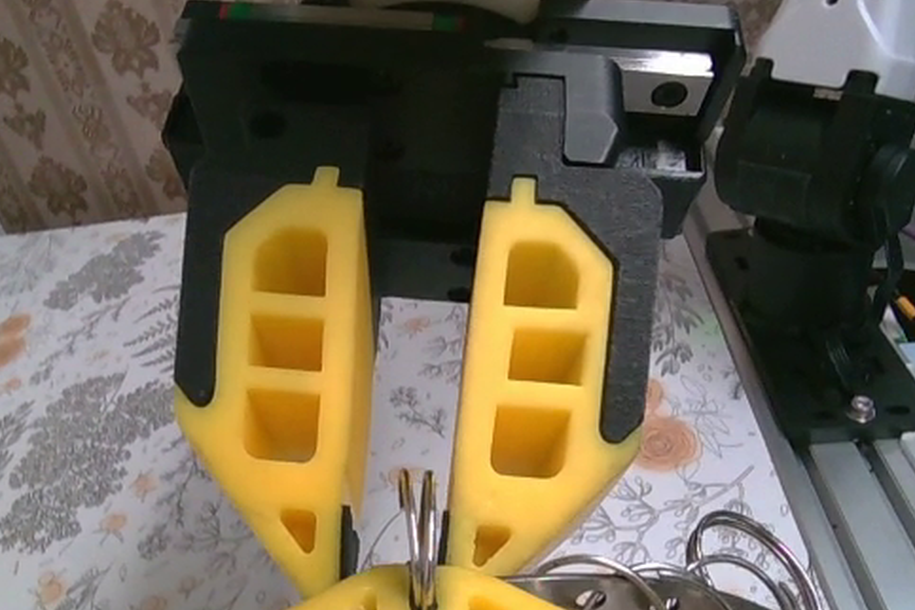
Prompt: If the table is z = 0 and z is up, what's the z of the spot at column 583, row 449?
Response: approximately 8.6 inches

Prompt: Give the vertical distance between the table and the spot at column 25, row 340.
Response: approximately 0.0 inches

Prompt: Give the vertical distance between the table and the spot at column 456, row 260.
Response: approximately 8.6 inches

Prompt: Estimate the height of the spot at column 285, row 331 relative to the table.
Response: approximately 9.3 inches

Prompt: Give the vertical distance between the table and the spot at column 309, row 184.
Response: approximately 9.9 inches

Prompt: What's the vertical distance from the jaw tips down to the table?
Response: approximately 8.5 inches

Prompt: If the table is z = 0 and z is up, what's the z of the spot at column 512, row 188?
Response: approximately 9.7 inches

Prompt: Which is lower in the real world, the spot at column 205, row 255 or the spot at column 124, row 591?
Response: the spot at column 124, row 591

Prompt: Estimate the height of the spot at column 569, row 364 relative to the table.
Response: approximately 8.8 inches

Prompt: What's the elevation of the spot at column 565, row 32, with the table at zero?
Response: approximately 10.2 inches

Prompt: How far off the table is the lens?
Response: approximately 11.7 inches

